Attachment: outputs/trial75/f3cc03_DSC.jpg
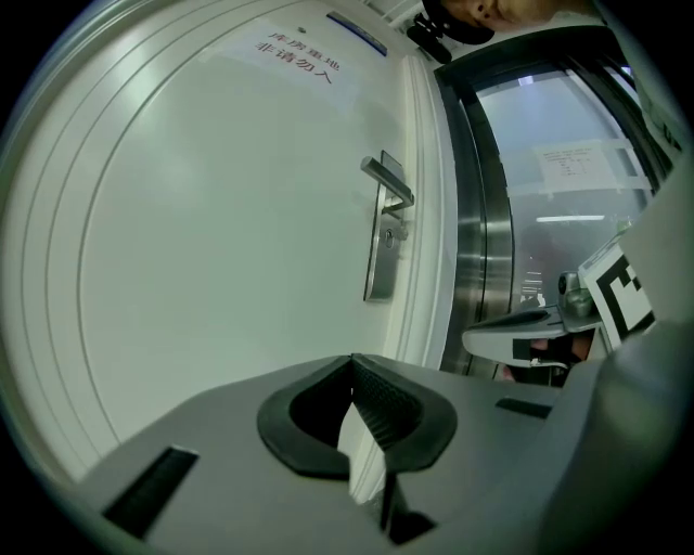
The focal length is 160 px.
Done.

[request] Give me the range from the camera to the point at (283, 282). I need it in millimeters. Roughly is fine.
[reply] 212 mm
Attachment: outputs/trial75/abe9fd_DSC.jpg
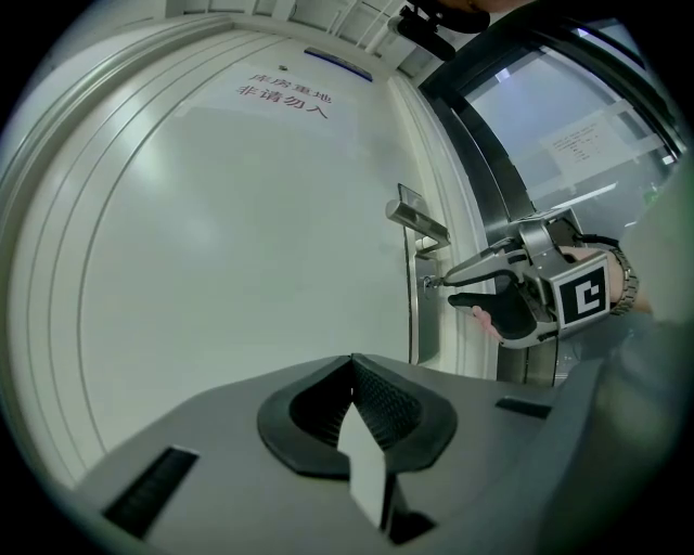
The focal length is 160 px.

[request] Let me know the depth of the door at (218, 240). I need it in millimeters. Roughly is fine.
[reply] 138 mm
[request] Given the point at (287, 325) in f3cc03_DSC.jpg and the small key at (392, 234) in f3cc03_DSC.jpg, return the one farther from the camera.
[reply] the small key at (392, 234) in f3cc03_DSC.jpg
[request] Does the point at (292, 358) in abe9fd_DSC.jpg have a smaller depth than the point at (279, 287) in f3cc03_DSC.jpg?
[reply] yes
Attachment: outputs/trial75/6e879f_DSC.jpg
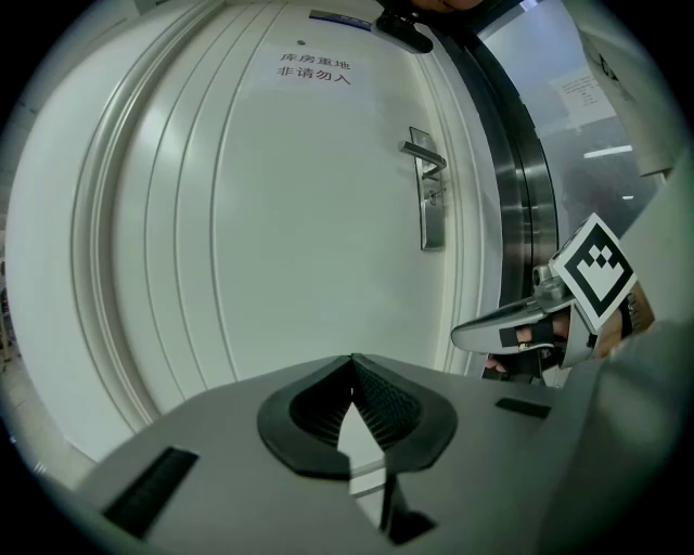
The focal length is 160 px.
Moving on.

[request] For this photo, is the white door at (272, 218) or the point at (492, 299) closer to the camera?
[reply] the white door at (272, 218)
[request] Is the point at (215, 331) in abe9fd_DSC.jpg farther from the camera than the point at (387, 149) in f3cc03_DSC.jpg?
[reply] no
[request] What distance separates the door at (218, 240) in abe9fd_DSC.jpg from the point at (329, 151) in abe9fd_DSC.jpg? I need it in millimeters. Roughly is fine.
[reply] 213 mm
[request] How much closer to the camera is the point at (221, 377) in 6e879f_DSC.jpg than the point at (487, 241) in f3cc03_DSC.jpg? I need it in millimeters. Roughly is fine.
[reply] 261 mm
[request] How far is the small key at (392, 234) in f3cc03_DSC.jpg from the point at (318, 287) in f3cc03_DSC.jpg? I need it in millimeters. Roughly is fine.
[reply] 185 mm
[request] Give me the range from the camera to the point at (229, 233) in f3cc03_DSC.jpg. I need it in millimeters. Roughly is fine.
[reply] 168 mm
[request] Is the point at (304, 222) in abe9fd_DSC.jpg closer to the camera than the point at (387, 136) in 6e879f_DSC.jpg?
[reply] yes
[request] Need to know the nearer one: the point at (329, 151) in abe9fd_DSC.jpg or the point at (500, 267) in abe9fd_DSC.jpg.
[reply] the point at (500, 267) in abe9fd_DSC.jpg
